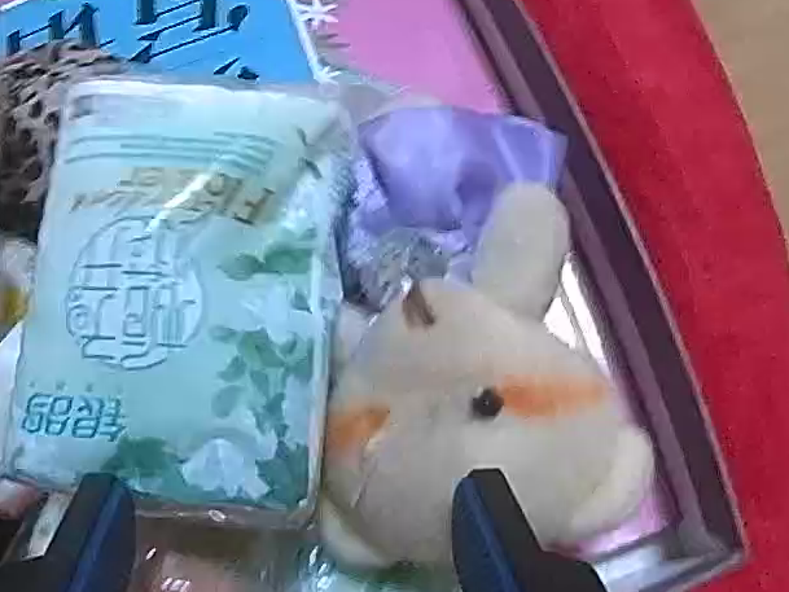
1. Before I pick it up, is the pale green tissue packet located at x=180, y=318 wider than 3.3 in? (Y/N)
N
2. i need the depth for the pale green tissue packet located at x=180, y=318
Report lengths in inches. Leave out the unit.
5.1
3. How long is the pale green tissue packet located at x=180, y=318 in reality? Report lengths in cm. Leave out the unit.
7.3
